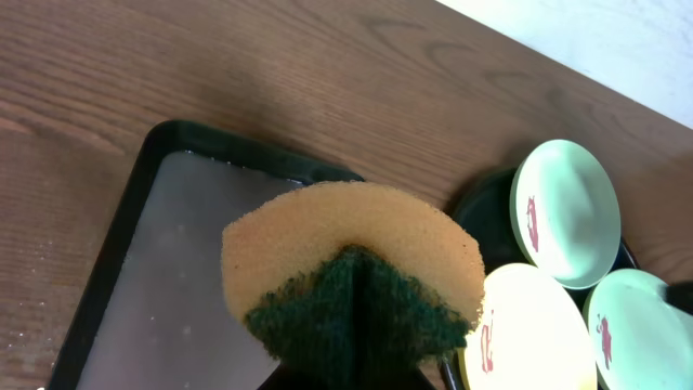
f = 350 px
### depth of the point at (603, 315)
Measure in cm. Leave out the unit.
43.2

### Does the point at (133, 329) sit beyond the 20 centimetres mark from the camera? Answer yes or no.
yes

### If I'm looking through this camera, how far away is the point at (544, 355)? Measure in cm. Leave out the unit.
38.0

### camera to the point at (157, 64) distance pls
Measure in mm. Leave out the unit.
315

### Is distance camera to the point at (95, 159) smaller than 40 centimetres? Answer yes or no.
yes

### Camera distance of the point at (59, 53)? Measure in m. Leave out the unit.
0.283

